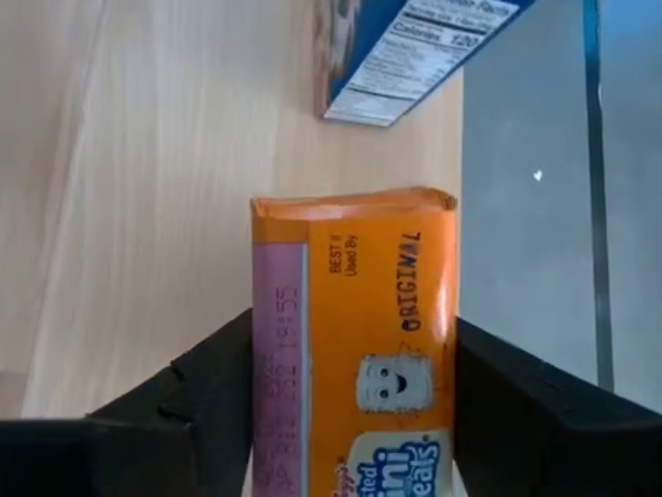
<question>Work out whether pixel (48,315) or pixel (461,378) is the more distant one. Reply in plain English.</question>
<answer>Pixel (48,315), I'd say.</answer>
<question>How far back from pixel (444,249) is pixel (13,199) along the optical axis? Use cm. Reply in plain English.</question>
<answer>Approximately 22.0 centimetres.</answer>
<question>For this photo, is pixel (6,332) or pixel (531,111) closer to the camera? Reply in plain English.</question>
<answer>The nearer one is pixel (6,332).</answer>
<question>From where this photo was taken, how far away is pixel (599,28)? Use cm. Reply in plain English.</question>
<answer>The depth is 189.6 centimetres.</answer>
